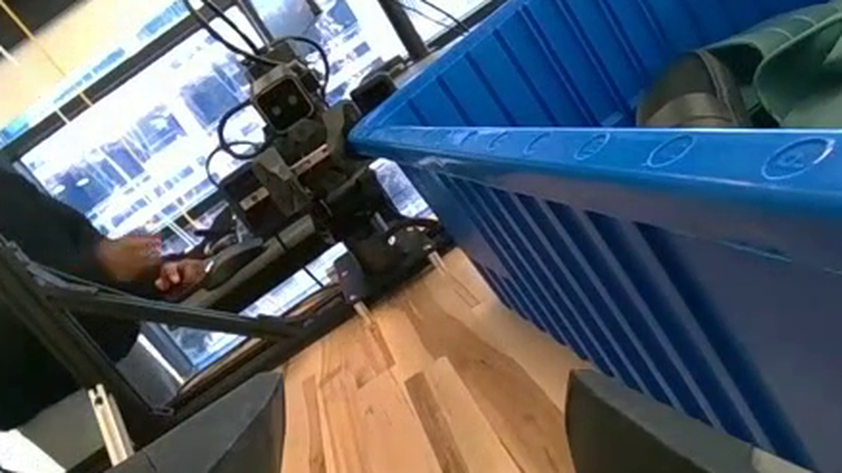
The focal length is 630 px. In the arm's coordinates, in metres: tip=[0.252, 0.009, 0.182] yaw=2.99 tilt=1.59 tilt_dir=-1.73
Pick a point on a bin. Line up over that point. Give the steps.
Bin: pixel (718, 212)
Going straight down, the gripper lands: below the picture
Offset right in the picture ≈ 0.063 m
Offset up in the picture ≈ 0.022 m
Picture right, in the arm's axes = (cos(yaw), sin(yaw)) = (cos(2.99), sin(2.99)) = (-0.989, 0.151)
Picture up, in the arm's axes = (-sin(yaw), cos(yaw)) = (-0.151, -0.989)
Move = offset right × picture right + offset up × picture up = 0.063 × (-0.989, 0.151) + 0.022 × (-0.151, -0.989) = (-0.066, -0.012) m
Goal = tip + move = (0.252, 0.009) + (-0.066, -0.012) = (0.186, -0.003) m
Length of the move = √((-0.066)² + (-0.012)²) = 0.067 m
Lined up to begin with (within 0.02 m)? 0.067 ≥ 0.02, so no
